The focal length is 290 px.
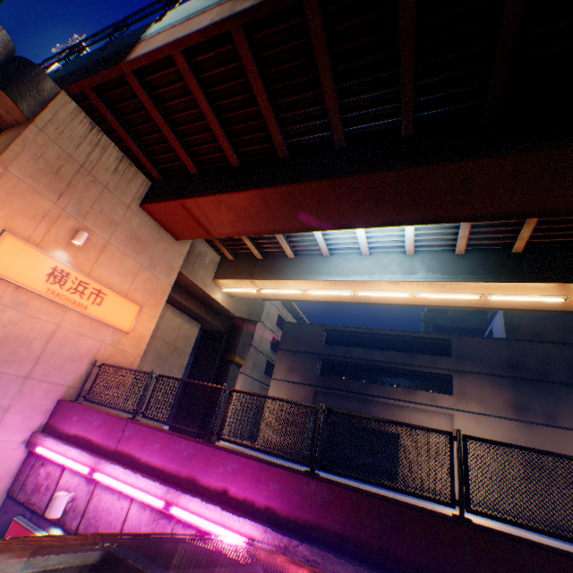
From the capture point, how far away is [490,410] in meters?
21.1

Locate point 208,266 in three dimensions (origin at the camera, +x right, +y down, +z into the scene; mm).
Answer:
(-4040, -1039, 14773)

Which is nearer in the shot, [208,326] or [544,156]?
[544,156]

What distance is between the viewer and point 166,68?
309 inches

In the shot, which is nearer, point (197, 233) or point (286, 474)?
point (286, 474)

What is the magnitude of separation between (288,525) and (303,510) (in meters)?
0.36

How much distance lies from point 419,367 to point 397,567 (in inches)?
877

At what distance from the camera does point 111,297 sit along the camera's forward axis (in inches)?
379

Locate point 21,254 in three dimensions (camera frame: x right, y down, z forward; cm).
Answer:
(-686, -82, 743)

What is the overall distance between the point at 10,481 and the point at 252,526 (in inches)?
277

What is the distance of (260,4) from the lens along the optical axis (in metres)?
5.90

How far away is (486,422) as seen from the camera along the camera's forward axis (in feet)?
68.4

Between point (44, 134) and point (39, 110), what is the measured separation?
866mm

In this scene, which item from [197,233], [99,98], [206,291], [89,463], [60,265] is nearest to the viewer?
[89,463]

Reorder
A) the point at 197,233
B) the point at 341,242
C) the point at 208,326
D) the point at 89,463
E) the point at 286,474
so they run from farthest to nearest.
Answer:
the point at 208,326 → the point at 341,242 → the point at 197,233 → the point at 89,463 → the point at 286,474

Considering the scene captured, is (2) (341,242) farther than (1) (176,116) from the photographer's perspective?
Yes

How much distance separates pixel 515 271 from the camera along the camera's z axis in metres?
10.0

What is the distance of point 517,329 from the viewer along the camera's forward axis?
23.0 metres

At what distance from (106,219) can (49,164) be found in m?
2.04

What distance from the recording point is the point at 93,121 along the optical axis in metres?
9.91

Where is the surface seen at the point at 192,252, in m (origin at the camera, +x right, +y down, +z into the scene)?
(-4.52, -1.60, 13.70)

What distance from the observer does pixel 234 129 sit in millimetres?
8727

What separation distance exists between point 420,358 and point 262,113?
23.3m
